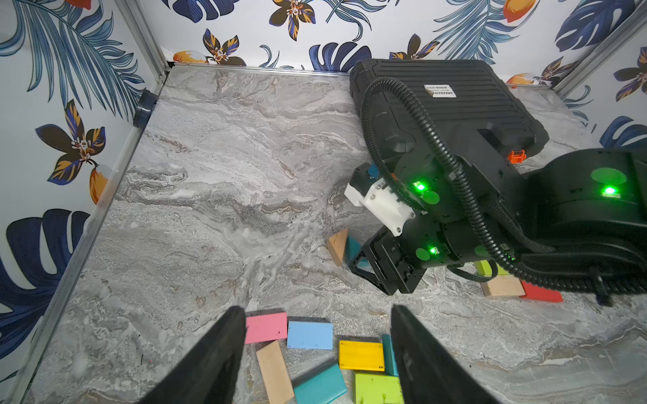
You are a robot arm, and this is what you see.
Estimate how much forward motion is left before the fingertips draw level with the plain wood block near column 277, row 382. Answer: approximately 0.085 meters
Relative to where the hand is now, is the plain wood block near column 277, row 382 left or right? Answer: left
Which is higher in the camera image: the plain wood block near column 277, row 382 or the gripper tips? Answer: the gripper tips
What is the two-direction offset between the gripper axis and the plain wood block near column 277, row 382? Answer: left by 0.050 meters, then down by 0.231 meters
